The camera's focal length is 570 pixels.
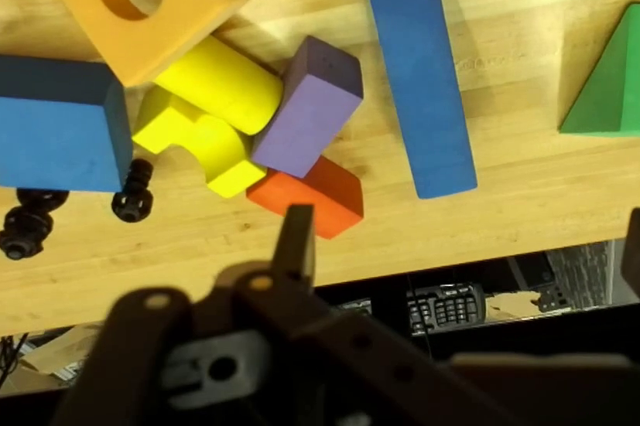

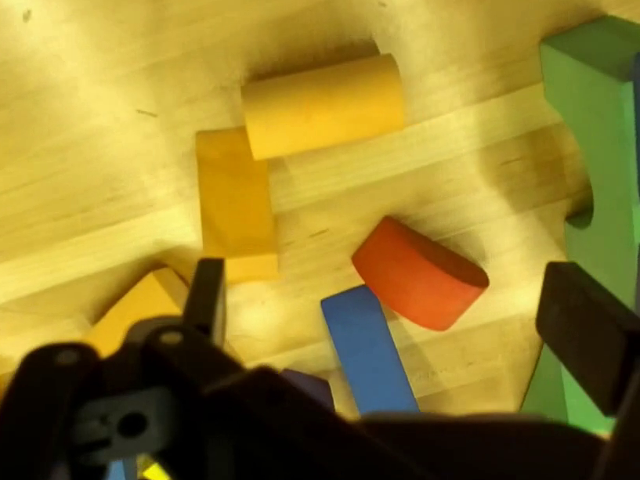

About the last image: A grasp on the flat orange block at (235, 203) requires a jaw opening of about 4 cm.
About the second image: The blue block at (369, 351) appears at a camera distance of 36 cm.
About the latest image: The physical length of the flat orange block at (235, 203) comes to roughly 8 cm.
